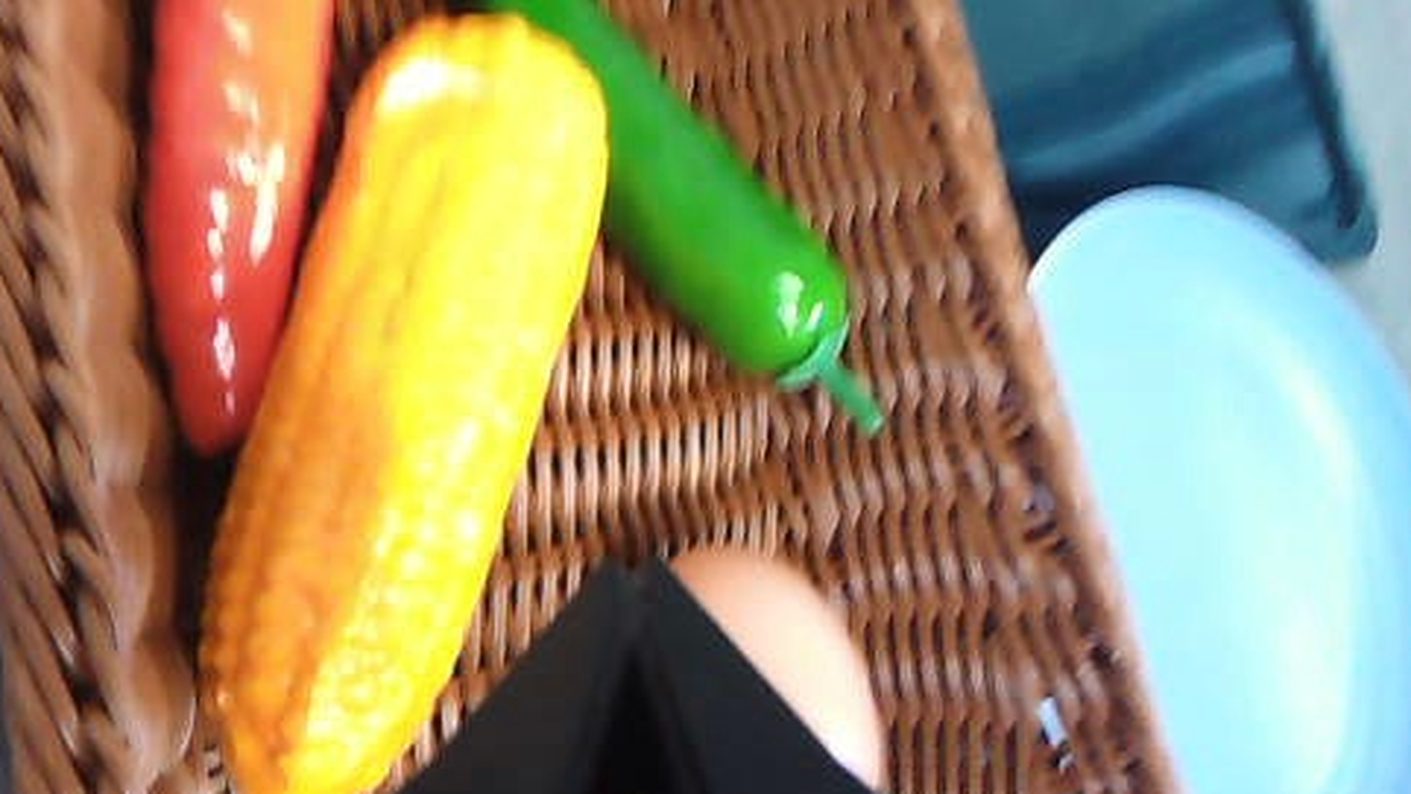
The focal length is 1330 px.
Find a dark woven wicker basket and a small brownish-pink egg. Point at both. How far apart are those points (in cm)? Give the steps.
Dark woven wicker basket: at (60, 455), depth ~ 16.5 cm
Small brownish-pink egg: at (788, 648), depth ~ 23.6 cm
Offset in the image plane ~ 10.7 cm
Depth offset = 23.6 - 16.5 = 7.1 cm
Total distance = sqrt(offset in the image plane**2 + depth offset**2) = sqrt(10.7**2 + 7.1**2) = 12.8 cm
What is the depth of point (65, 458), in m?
0.165
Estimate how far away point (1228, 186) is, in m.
0.439
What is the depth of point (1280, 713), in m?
0.374
